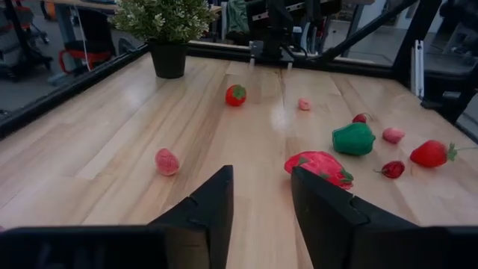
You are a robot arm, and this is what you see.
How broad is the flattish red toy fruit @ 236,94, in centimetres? Close to 3.8 centimetres.
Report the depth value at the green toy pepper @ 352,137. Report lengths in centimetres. The camera is 34.4 centimetres from the green toy pepper @ 352,137.
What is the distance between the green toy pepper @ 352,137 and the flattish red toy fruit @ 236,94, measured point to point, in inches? approx 8.4 inches
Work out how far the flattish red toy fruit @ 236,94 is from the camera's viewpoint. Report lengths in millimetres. The flattish red toy fruit @ 236,94 sits about 448 millimetres away.
